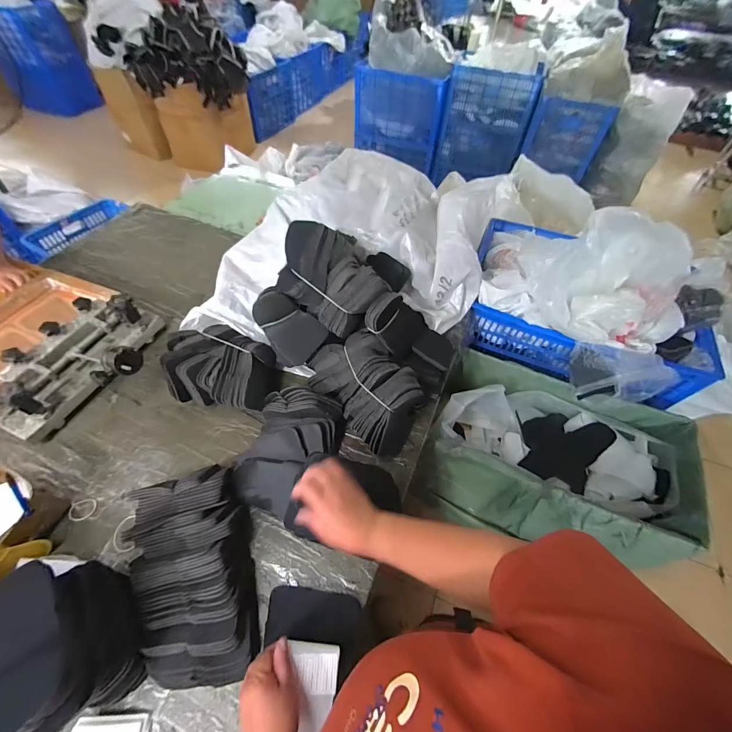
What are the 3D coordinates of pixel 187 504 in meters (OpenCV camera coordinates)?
(-0.301, 0.233, 0.557)

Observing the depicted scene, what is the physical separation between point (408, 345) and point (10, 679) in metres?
0.72

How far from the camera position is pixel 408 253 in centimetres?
84.7

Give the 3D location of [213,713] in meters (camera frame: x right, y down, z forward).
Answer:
(-0.215, 0.488, 0.466)

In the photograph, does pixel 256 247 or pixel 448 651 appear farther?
pixel 256 247

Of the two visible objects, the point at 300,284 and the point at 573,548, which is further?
the point at 300,284

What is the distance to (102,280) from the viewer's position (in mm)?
996

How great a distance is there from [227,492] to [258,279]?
0.54 meters

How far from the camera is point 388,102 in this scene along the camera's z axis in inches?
90.62

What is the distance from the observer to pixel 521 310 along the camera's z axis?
904mm

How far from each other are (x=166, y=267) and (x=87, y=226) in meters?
0.85

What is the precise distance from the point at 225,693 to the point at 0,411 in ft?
2.16

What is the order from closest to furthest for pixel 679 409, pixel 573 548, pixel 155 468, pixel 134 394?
pixel 573 548 → pixel 155 468 → pixel 134 394 → pixel 679 409

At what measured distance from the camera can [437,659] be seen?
0.26 meters

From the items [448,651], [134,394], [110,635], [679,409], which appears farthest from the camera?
[679,409]

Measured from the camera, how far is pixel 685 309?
0.90m

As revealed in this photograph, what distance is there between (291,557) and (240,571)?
0.09m

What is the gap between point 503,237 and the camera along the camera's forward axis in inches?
42.24

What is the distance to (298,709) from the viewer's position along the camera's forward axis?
0.41 metres

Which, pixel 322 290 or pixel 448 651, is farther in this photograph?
pixel 322 290

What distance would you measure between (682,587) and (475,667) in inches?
65.43

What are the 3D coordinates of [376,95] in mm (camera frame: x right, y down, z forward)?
(74, -1860, 2282)

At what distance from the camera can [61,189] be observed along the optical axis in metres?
2.05
